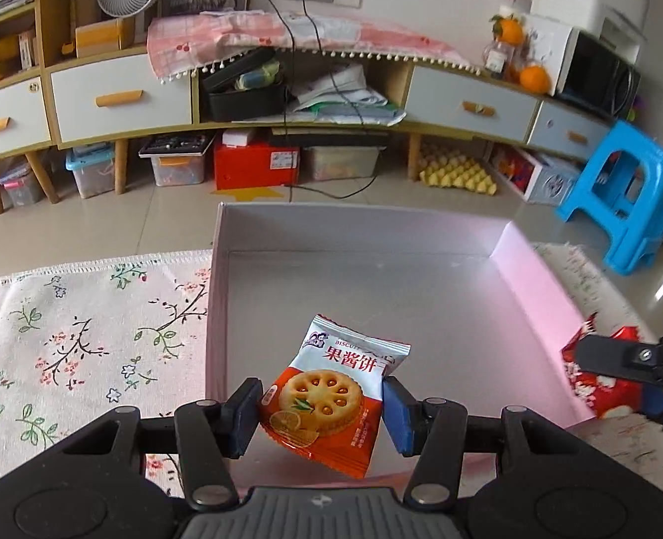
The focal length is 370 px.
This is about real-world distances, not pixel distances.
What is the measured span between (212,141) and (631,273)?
1405 mm

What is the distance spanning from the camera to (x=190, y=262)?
0.26m

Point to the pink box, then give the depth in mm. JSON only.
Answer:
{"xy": [542, 289], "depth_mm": 262}

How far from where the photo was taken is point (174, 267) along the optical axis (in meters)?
0.26

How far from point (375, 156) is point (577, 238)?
749 mm

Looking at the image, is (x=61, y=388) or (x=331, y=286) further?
(x=331, y=286)

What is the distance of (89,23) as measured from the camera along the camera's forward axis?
0.62m

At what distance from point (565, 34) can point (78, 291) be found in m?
1.30

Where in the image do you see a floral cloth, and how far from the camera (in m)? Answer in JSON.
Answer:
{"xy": [49, 330], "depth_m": 0.196}

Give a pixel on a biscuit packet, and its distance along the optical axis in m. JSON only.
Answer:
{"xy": [333, 400], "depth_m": 0.127}

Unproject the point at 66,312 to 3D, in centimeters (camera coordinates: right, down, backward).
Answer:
(-18.5, 2.6, -20.9)

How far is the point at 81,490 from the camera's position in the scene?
47 millimetres

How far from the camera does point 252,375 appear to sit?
203mm

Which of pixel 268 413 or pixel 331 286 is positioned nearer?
pixel 268 413

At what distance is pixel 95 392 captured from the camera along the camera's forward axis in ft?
0.57

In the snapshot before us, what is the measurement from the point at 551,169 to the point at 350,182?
0.73 m

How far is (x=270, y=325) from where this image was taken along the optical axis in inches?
9.13

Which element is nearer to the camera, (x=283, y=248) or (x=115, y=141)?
(x=283, y=248)

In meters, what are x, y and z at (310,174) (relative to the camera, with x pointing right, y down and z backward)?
(-0.058, -0.270, -1.034)

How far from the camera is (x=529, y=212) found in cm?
112.6
